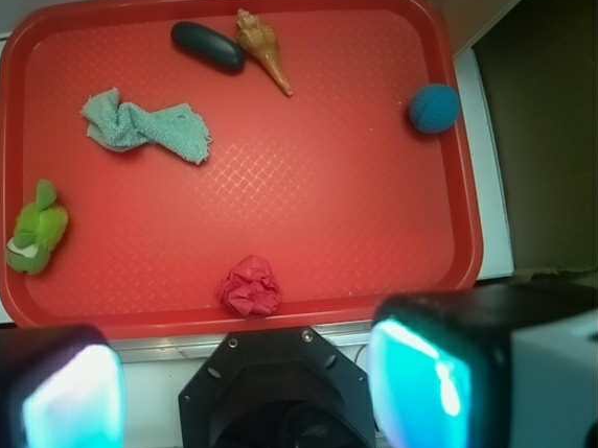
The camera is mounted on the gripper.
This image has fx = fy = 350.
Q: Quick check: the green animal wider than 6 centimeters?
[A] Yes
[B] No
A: [B]
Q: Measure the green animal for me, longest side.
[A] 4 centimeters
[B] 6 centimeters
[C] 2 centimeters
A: [B]
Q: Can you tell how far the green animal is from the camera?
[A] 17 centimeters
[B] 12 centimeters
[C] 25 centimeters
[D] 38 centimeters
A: [C]
